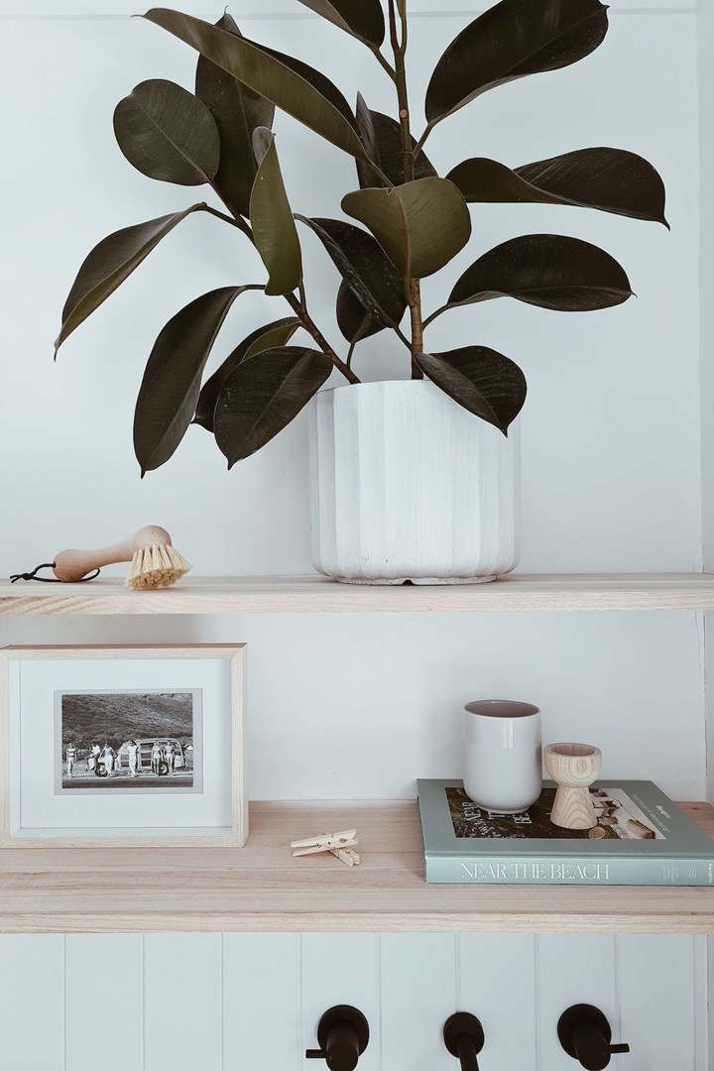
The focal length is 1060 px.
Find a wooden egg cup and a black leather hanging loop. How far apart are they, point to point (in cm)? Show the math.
Wooden egg cup: pixel (573, 783), depth: about 89.8 cm
Black leather hanging loop: pixel (50, 577), depth: about 103.8 cm
Offset across the image: about 51.1 cm
Depth offset = 103.8 - 89.8 = 14.0 cm
Straight-line distance = sqrt(offset across the image^2 + depth offset^2) = sqrt(51.1^2 + 14.0^2) = 53.0 cm
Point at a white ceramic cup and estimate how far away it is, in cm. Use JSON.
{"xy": [502, 754], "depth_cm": 91.2}
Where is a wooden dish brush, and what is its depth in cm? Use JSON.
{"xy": [132, 550], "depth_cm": 89.2}
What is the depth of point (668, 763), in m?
1.033
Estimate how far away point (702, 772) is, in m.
1.031
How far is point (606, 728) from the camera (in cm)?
103.5
